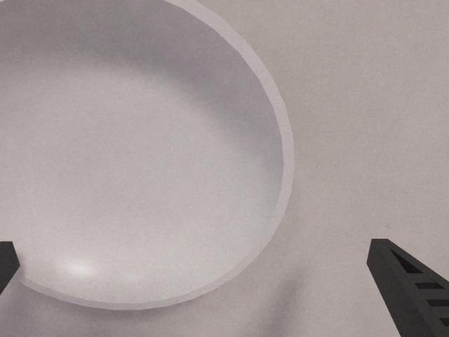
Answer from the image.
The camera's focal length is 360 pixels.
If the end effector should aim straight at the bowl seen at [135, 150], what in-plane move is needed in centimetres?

left 1.9 centimeters, then up 2.1 centimeters

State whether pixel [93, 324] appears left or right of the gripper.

left

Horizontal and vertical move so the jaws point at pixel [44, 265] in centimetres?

left 4.9 centimeters, then down 1.4 centimeters

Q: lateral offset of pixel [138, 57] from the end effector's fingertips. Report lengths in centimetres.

left 1.5 centimeters

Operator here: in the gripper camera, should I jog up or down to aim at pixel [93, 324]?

down

